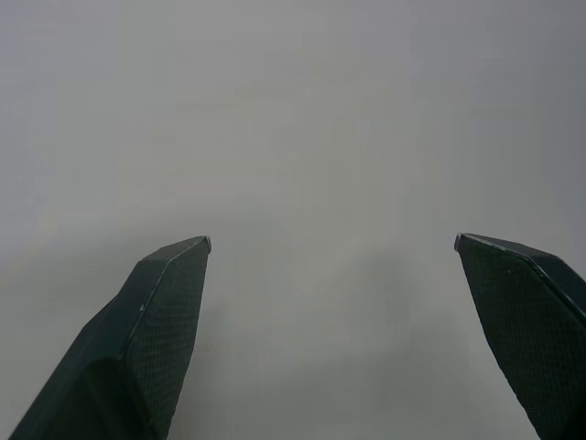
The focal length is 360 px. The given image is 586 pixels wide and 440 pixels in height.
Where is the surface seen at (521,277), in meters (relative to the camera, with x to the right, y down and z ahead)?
(0.047, 0.011, 0.073)

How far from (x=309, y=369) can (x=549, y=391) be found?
0.06 m

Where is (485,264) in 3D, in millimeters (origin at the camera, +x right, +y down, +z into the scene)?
(47, 10, 88)

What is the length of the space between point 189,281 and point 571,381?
0.08 metres

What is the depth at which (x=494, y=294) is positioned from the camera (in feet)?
0.27

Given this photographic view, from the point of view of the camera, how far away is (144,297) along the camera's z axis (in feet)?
0.21

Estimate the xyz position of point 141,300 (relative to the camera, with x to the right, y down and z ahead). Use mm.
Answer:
(-27, 14, 63)

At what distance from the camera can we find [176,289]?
7.5cm

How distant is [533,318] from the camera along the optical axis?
0.227 feet

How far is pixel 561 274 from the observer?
6.8 centimetres

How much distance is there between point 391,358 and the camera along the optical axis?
0.10 meters

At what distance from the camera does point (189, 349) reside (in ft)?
0.27

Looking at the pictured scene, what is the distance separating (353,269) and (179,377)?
0.226 ft

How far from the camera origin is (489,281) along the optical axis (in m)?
0.09

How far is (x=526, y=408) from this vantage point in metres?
0.07
